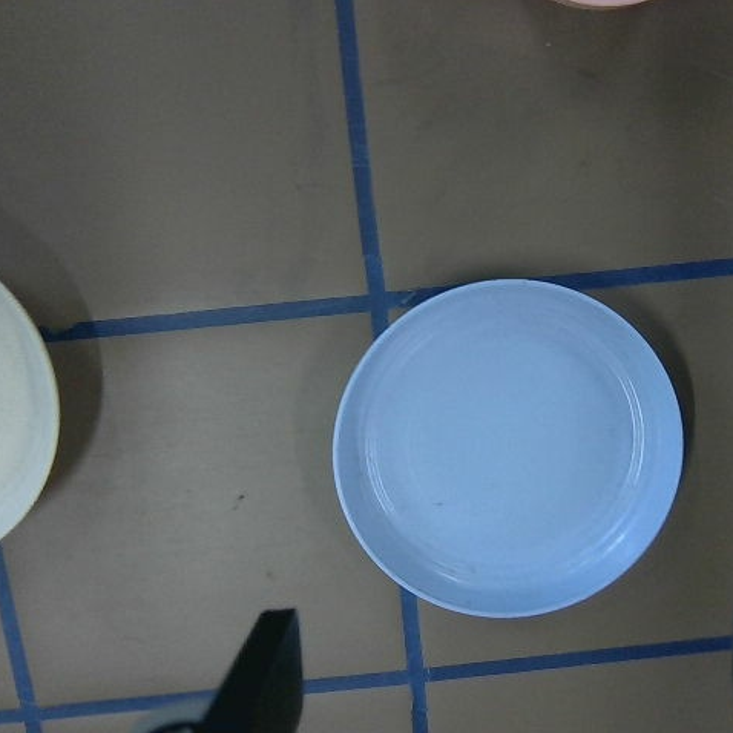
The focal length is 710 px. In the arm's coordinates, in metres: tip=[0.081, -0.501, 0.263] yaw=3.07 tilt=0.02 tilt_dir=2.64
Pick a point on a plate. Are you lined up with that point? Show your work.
Plate: pixel (509, 422)
Spot straight below the gripper: (473, 417)
Error right in the image ≈ 0.021 m
Error up in the image ≈ -0.003 m
Image right, in the arm's axes = (cos(yaw), sin(yaw)) = (cos(3.07), sin(3.07)) = (-0.997, 0.072)
Image up, in the arm's axes = (-sin(yaw), cos(yaw)) = (-0.072, -0.997)
Move = error right · image right + error up · image up = 0.021 · (-0.997, 0.072) + (-0.003) · (-0.072, -0.997) = (-0.021, 0.005) m
Goal = tip + move = (0.081, -0.501) + (-0.021, 0.005) = (0.060, -0.496) m
Distance to move = √((-0.021)² + 0.005²) = 0.022 m
Lined up (within 0.02 m)? 0.022 ≥ 0.02, so no
